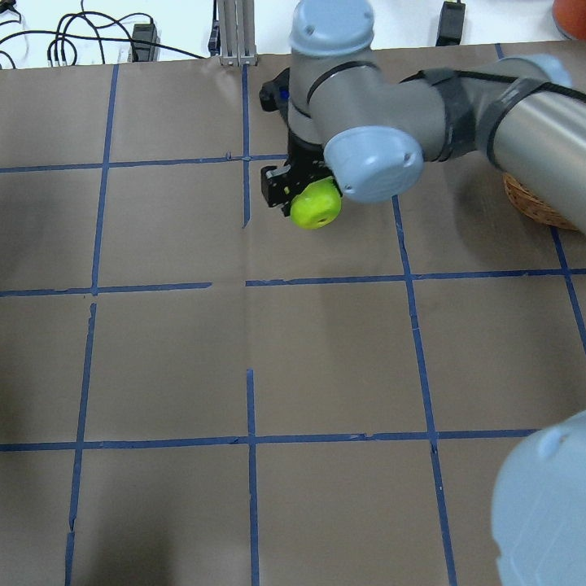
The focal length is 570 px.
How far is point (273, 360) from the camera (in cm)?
83.1
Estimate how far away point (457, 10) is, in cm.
118.6
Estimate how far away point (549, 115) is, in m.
0.430
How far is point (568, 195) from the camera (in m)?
0.402
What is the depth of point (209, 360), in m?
0.838
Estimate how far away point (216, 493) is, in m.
0.759
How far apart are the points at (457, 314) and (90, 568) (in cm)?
61.8
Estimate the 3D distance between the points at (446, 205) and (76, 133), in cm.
65.6
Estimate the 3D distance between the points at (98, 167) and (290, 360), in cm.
48.0
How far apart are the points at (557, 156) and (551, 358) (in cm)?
49.3
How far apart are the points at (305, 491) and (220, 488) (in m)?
0.113
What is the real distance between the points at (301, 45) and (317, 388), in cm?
46.8
